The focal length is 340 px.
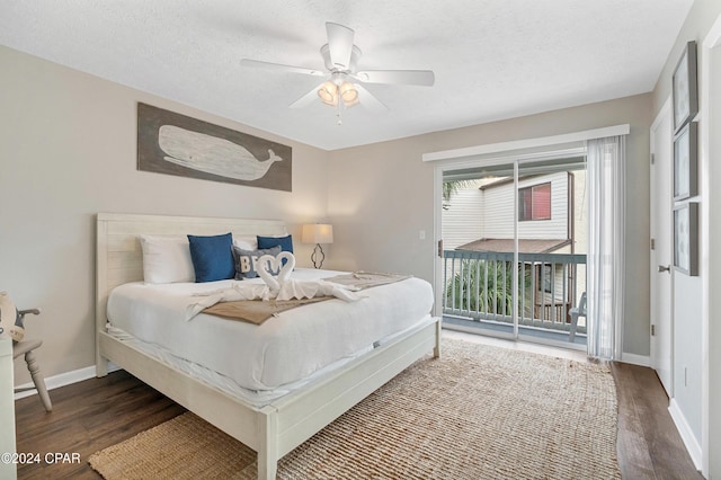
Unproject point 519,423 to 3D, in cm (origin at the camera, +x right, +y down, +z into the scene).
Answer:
(96, 110, 202)

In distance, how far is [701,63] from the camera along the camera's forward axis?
65.8 inches

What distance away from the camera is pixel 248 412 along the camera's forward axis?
1528 mm

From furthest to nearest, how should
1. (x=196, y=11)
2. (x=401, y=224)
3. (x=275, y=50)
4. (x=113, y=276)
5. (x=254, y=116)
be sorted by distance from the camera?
1. (x=401, y=224)
2. (x=254, y=116)
3. (x=113, y=276)
4. (x=275, y=50)
5. (x=196, y=11)

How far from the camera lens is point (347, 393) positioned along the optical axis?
1.93 metres

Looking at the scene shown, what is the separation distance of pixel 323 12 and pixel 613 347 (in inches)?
140

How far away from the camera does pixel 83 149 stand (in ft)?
8.63

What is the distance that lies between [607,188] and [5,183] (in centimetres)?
470

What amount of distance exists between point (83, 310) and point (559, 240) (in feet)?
14.8

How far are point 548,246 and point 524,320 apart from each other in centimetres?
97

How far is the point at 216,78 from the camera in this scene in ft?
8.95

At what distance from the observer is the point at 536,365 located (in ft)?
9.59

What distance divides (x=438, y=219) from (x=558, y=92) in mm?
1746

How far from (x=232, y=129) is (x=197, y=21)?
1731 millimetres

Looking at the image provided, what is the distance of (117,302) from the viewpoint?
2.52 meters

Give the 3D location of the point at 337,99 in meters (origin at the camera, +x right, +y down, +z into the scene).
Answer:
(-0.16, -0.97, 2.34)

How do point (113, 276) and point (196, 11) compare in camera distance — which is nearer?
point (196, 11)

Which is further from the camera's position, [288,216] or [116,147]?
[288,216]

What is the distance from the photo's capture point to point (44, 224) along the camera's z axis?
2.44m

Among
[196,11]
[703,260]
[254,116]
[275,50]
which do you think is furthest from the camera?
[254,116]

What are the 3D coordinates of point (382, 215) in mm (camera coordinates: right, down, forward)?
(294, -324, 4516)

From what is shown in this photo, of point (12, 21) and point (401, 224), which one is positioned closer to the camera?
point (12, 21)

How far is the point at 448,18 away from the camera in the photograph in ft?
6.39
